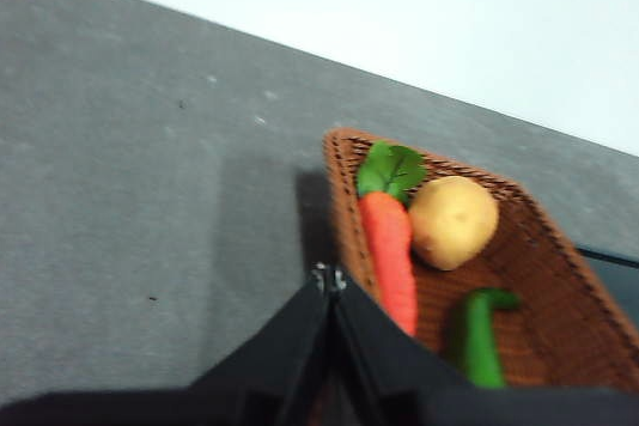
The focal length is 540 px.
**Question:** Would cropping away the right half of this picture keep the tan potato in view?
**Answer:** No

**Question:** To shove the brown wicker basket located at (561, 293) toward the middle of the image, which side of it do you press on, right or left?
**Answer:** Right

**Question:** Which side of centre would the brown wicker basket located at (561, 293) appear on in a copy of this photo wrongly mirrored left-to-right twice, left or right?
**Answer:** Right

